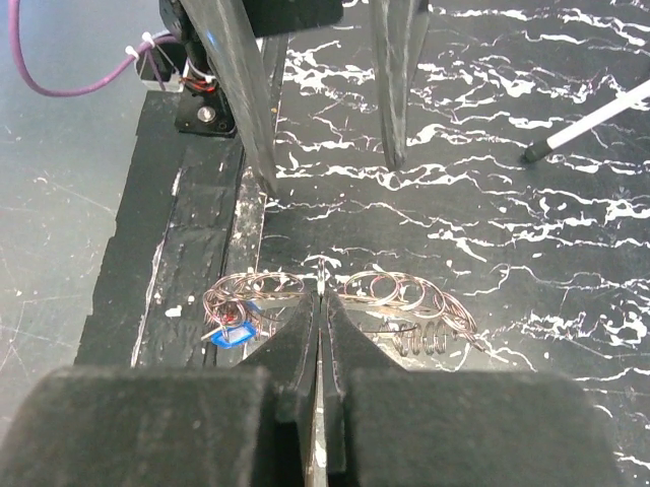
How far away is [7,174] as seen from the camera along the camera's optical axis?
1.409 ft

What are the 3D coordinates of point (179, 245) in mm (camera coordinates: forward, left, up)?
(409, 150, 3)

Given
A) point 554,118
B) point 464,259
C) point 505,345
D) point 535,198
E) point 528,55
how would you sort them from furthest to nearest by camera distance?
point 528,55, point 554,118, point 535,198, point 464,259, point 505,345

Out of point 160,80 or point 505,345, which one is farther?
point 160,80

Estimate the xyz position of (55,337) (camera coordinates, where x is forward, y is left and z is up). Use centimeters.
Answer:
(37.2, 25.5, -8.5)

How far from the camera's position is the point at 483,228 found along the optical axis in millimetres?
424

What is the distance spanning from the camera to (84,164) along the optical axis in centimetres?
43.6

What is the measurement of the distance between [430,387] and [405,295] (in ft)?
1.222

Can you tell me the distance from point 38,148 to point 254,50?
1.407 ft

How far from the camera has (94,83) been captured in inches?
18.65

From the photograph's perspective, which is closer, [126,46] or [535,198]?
[535,198]

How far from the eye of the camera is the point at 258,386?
34 millimetres

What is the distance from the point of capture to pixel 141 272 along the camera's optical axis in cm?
39.5

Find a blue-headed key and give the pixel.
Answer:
(236,335)

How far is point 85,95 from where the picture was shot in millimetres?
467

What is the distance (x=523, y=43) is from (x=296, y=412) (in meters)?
0.611

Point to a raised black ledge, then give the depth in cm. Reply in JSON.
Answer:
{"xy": [193, 264], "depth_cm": 40.4}

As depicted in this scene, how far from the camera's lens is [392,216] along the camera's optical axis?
0.425 meters

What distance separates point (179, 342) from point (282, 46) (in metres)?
0.377
